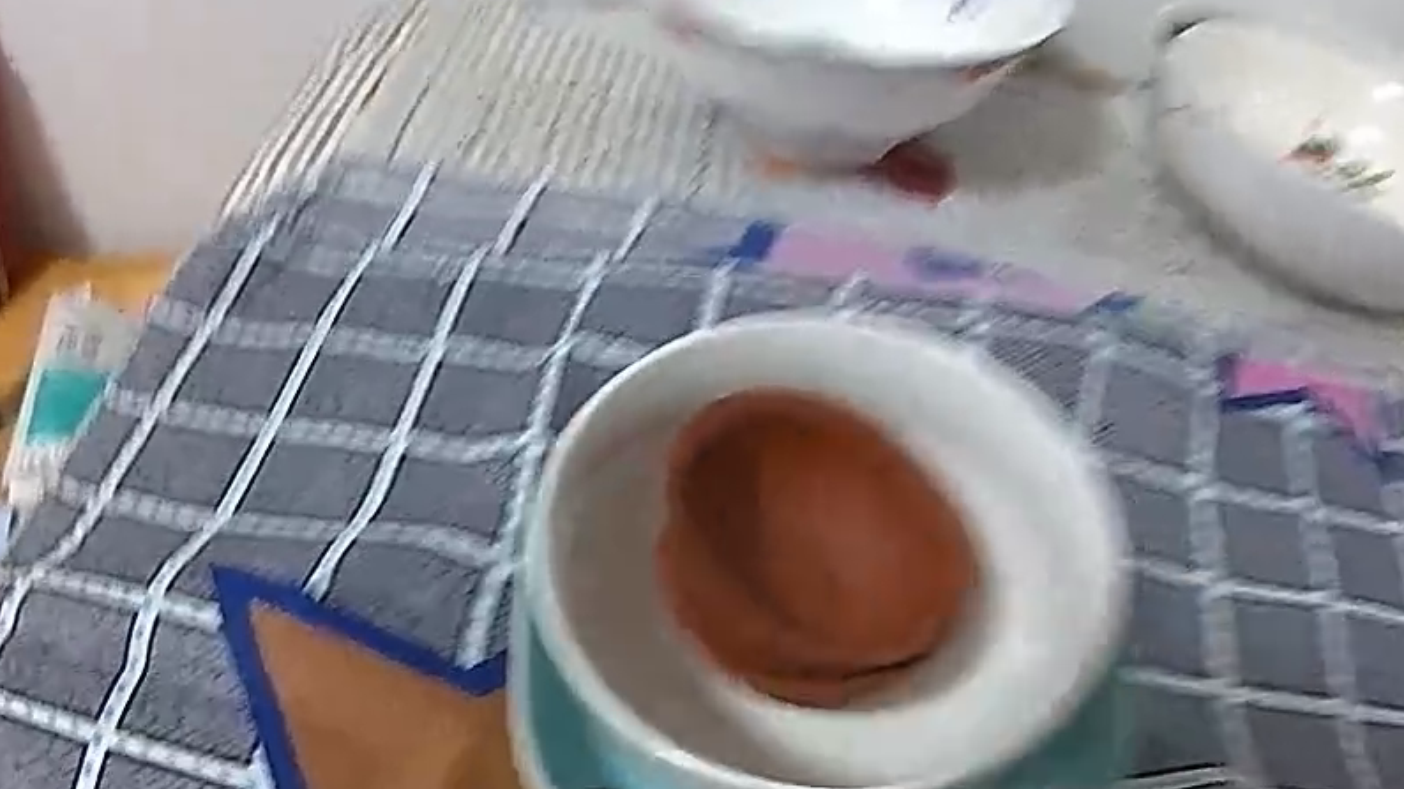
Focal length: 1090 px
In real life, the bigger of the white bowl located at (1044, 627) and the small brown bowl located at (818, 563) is the white bowl.
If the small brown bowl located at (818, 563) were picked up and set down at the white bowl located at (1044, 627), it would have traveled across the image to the right.
